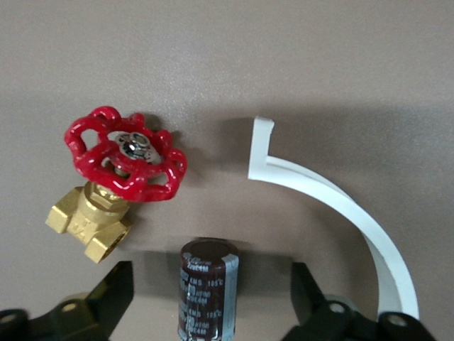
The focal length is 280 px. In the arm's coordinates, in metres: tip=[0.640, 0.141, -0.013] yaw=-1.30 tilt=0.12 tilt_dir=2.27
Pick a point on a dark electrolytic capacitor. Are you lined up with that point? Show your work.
Dark electrolytic capacitor: at (208, 288)
Spot straight below the gripper: (212, 277)
Error right in the picture ≈ 0.004 m
Error up in the picture ≈ 0.015 m, after correcting for the viewing angle (in raw pixels, the point is below the landing spot)
Picture right, in the arm's axes = (cos(yaw), sin(yaw)) = (cos(-1.30), sin(-1.30)) = (0.267, -0.964)
Picture up, in the arm's axes = (-sin(yaw), cos(yaw)) = (0.964, 0.267)
Move = error right × picture right + error up × picture up = 0.004 × (0.267, -0.964) + 0.015 × (0.964, 0.267) = (0.016, 0.000) m
Target = tip + move = (0.640, 0.141) + (0.016, 0.000) = (0.656, 0.141) m
Length of the move = √(0.016² + 0.000²) = 0.016 m
Lined up (within 0.02 m)? 0.016 < 0.02, so yes
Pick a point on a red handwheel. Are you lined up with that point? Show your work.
Red handwheel: at (124, 153)
Spot straight below the gripper: (212, 277)
Error right in the picture ≈ -0.025 m
Error up in the picture ≈ 0.078 m
Picture right, in the arm's axes = (cos(yaw), sin(yaw)) = (cos(-1.30), sin(-1.30)) = (0.267, -0.964)
Picture up, in the arm's axes = (-sin(yaw), cos(yaw)) = (0.964, 0.267)
Move = error right × picture right + error up × picture up = -0.025 × (0.267, -0.964) + 0.078 × (0.964, 0.267) = (0.069, 0.045) m
Target = tip + move = (0.640, 0.141) + (0.069, 0.045) = (0.709, 0.186) m
Length of the move = √(0.069² + 0.045²) = 0.082 m
Lined up (within 0.02 m)? 0.082 ≥ 0.02, so no
